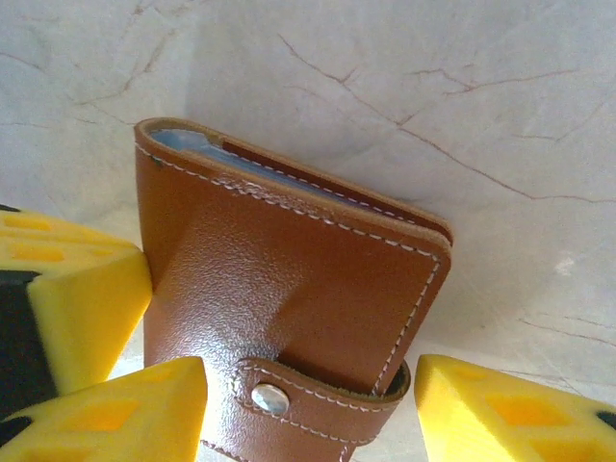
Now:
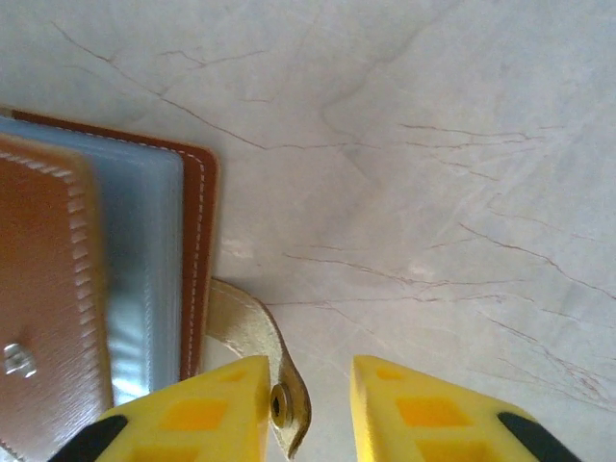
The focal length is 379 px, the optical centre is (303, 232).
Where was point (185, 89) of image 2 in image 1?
[436, 117]
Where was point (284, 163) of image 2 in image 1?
[556, 217]
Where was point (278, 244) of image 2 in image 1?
[516, 309]
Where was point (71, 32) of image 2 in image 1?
[300, 46]
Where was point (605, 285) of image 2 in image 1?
out of view
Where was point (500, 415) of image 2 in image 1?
on the gripper
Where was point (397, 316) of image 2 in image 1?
out of view
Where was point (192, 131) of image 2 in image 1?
[434, 169]
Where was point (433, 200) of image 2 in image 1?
out of view
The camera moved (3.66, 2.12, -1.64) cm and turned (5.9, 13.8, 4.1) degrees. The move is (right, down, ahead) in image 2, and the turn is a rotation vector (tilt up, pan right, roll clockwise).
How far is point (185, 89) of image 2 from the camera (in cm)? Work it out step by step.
In image 1: (436, 117)
Lens distortion: small
With the camera's turn undone = (436, 117) rotated by (-5.9, -13.8, -4.1) degrees = (331, 158)
Parallax in x = 331 - 185 = 146 px
Pixels from centre = 331 - 303 = 28 px
Depth = (focal length * move right - pixels from centre * move ahead) / parallax = (379 * 3.66 - 28 * (-1.64)) / 146 = (1387.14 - (-45.92)) / 146 = 1433.06 / 146 = 9.8 cm
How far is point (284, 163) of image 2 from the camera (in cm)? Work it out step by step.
In image 1: (556, 217)
Lens distortion: small
With the camera's turn undone = (556, 217) rotated by (-5.9, -13.8, -4.1) degrees = (440, 243)
Parallax in x = 440 - 284 = 156 px
Pixels from centre = 440 - 303 = 137 px
Depth = (focal length * move right - pixels from centre * move ahead) / parallax = (379 * 3.66 - 137 * (-1.64)) / 156 = (1387.14 - (-224.68)) / 156 = 1611.82 / 156 = 10.3 cm
